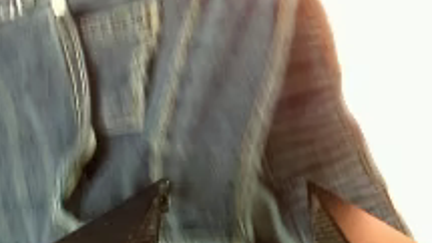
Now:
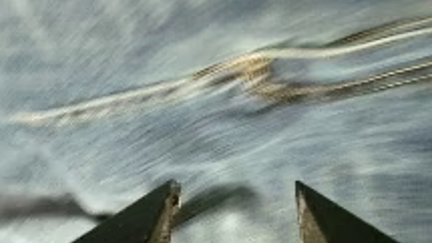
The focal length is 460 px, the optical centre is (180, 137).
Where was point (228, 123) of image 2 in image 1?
out of view
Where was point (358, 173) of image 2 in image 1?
out of view
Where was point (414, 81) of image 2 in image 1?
out of view
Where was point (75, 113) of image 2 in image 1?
out of view
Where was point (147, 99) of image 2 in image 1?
out of view
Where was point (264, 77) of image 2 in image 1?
out of view
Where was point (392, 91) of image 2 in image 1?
out of view
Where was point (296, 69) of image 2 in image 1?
out of view
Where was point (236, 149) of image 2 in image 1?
out of view
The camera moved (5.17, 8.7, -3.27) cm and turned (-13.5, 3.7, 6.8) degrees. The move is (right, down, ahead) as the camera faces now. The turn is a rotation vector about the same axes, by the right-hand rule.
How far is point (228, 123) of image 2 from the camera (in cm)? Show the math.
In image 1: out of view, so can't triangulate
Depth by eye ~ 25.7 cm
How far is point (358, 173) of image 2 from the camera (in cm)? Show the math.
In image 1: out of view, so can't triangulate
Depth by eye ~ 25.7 cm
